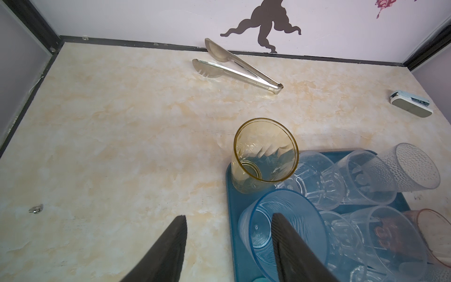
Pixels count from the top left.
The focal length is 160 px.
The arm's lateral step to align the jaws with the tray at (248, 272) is three centimetres right.
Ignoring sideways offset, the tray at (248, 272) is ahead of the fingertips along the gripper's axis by seven centimetres.
